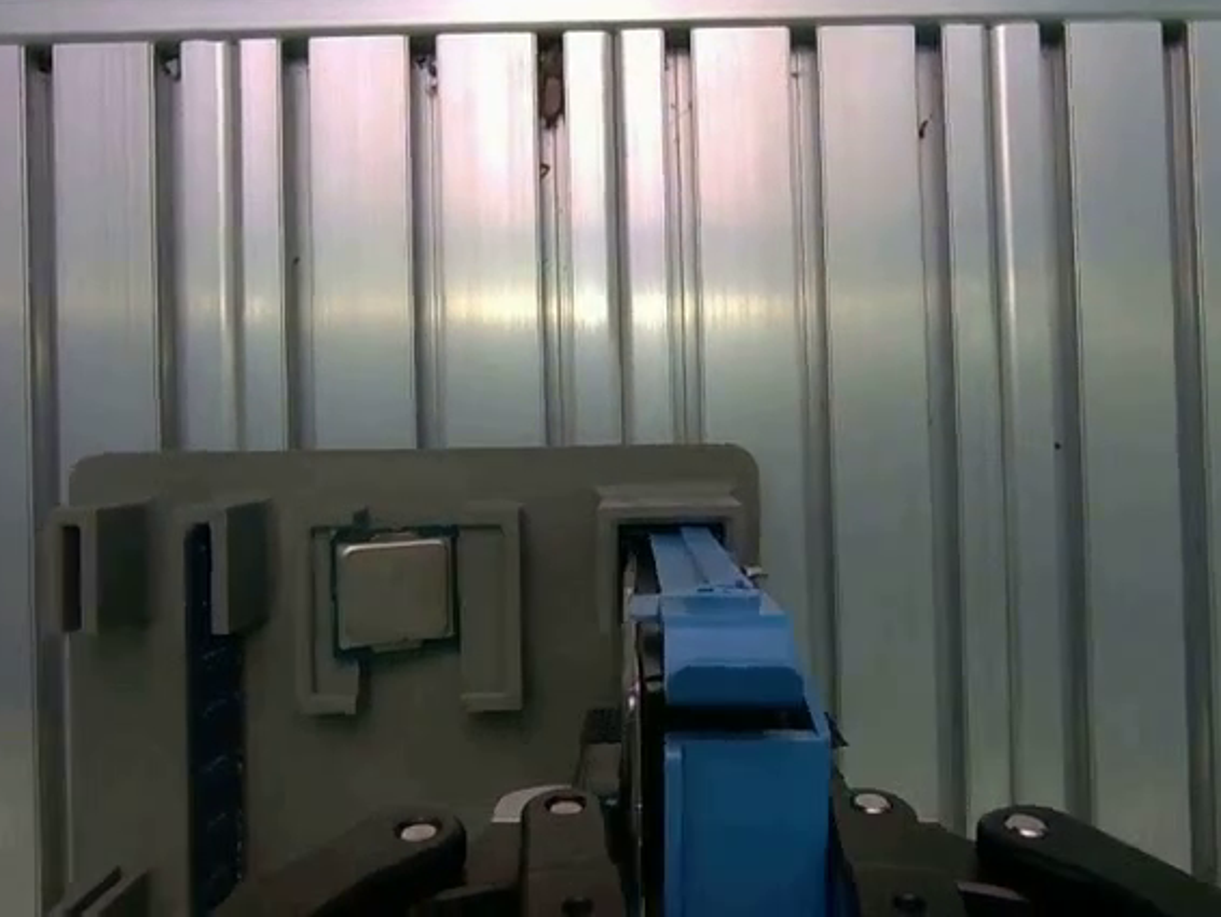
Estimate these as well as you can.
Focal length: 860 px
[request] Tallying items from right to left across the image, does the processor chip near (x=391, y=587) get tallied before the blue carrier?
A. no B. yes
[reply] A.
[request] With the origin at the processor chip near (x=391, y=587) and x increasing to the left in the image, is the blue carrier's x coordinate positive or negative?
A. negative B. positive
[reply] A.
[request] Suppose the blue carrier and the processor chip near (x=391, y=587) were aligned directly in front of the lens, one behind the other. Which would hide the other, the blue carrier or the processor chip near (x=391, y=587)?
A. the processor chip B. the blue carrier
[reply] B.
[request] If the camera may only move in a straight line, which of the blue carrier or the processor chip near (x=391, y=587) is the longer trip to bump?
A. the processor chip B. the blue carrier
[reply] A.
